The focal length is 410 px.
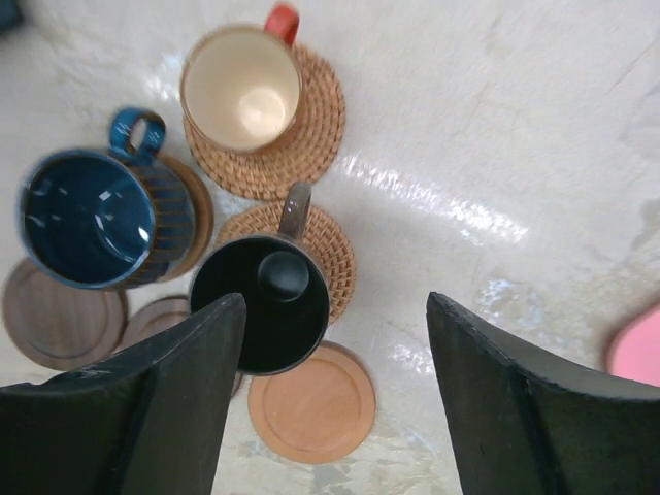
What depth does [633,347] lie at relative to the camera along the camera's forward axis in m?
0.274

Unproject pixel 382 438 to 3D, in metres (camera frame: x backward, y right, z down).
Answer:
(-0.291, 0.032, 0.133)

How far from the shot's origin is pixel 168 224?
22.3cm

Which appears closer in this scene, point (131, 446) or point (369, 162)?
point (131, 446)

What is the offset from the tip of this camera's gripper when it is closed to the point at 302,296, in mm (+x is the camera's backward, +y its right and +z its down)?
(-116, -22, 10)

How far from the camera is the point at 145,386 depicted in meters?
0.075

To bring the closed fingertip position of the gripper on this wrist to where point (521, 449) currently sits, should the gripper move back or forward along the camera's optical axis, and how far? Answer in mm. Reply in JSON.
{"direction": "back", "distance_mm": 76}

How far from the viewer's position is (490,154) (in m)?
0.268

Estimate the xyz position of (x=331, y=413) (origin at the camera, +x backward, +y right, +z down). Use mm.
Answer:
(-285, -5, 112)

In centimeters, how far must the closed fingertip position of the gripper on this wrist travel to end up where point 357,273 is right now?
13.0

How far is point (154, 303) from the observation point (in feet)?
0.919

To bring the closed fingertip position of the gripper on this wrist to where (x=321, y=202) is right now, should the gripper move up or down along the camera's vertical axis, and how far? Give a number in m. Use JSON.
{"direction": "up", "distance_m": 0.052}

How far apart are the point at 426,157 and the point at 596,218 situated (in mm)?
122

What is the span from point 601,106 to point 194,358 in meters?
0.291

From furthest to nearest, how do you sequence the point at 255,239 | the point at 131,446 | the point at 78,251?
the point at 78,251
the point at 255,239
the point at 131,446

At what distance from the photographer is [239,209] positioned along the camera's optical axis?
0.277 m

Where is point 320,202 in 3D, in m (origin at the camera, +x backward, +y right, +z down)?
(-0.275, -0.012, -0.035)

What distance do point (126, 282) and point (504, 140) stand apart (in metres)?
0.246

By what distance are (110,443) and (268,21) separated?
0.693 ft

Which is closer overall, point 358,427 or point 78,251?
point 78,251

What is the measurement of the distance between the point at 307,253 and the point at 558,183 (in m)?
0.185

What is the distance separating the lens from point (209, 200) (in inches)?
10.84

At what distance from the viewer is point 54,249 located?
8.95 inches

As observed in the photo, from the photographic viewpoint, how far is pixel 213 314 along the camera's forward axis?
0.388 feet

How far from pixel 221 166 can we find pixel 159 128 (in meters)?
0.044

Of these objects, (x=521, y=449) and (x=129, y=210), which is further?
(x=129, y=210)

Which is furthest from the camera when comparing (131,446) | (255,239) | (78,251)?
(78,251)
